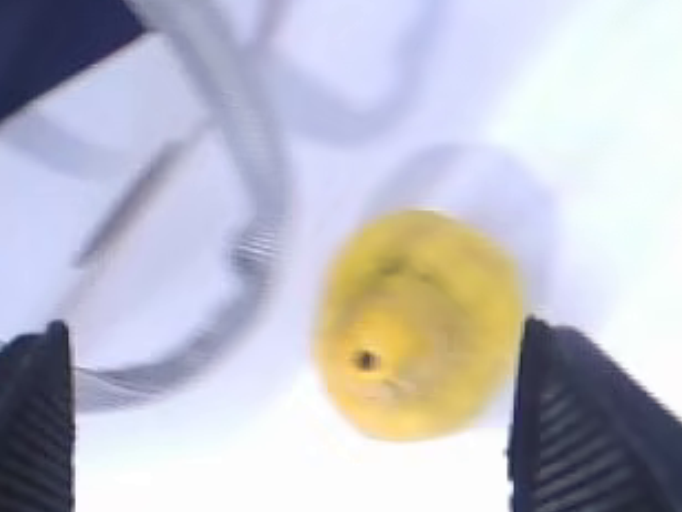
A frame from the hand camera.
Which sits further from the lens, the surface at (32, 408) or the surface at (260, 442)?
The surface at (260, 442)
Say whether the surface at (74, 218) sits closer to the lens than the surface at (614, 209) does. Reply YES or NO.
NO
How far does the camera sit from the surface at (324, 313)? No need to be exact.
35 cm
